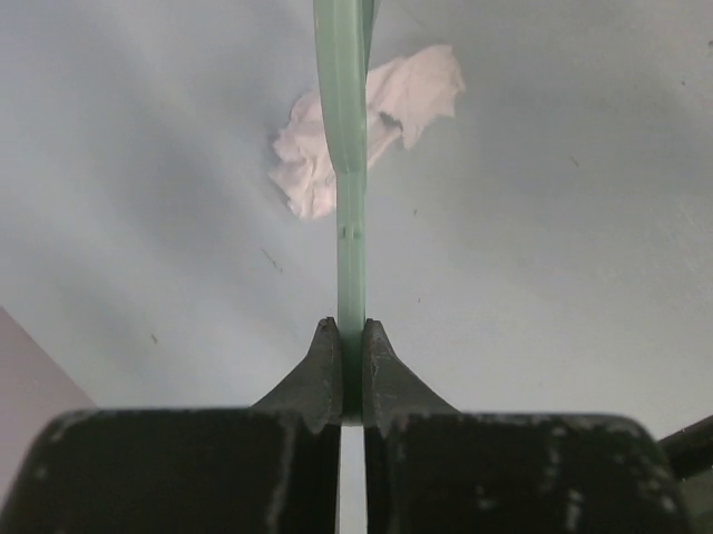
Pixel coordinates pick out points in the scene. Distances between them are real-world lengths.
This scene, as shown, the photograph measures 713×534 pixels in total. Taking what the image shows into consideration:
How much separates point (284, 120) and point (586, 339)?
28.7cm

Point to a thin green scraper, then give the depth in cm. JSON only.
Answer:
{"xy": [353, 167], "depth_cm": 12.5}

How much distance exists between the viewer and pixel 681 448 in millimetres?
360

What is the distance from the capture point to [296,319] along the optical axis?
366 mm

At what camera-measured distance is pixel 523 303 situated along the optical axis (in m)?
0.337

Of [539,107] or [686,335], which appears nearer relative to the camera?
[539,107]

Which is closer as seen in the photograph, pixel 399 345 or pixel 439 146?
pixel 439 146

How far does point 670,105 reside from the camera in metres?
0.287

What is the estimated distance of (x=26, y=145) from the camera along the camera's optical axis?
0.353 m

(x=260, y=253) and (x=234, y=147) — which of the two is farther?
(x=260, y=253)

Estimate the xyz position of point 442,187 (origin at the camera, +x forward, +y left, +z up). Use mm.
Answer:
(320, -61, 61)

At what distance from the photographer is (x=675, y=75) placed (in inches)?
11.08

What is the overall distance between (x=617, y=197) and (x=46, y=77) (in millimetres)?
439

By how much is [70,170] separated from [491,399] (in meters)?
0.398

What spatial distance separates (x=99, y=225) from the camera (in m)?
0.365

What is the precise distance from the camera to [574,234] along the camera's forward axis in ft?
1.043

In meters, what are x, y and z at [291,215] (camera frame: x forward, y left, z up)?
(0.341, 0.054, 0.043)

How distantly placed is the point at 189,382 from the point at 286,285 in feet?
0.452
